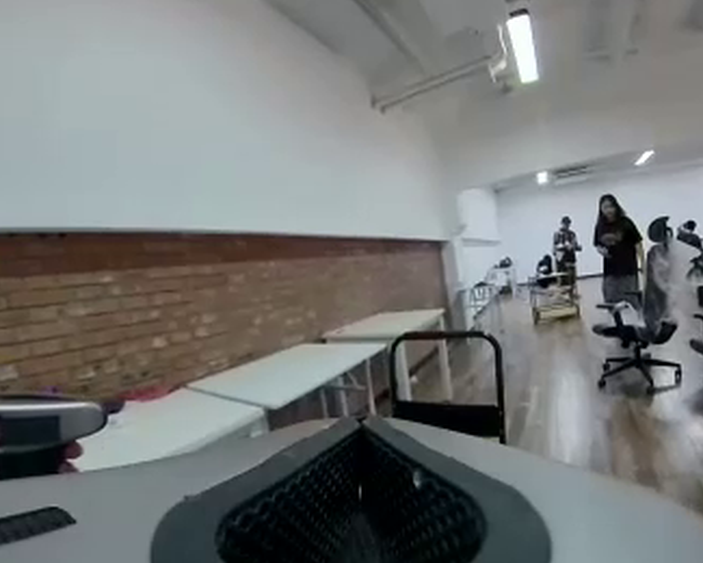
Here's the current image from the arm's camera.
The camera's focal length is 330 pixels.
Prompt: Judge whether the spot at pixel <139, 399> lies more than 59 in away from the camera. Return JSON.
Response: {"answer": false}

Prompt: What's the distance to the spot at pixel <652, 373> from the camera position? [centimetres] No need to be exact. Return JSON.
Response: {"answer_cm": 193}

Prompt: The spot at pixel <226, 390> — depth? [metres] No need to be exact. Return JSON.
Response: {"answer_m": 1.22}

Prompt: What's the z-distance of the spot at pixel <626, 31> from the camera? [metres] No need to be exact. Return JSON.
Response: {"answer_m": 2.29}

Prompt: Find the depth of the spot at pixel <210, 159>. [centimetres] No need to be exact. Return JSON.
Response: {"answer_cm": 144}

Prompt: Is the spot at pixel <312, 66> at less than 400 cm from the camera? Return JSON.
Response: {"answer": true}

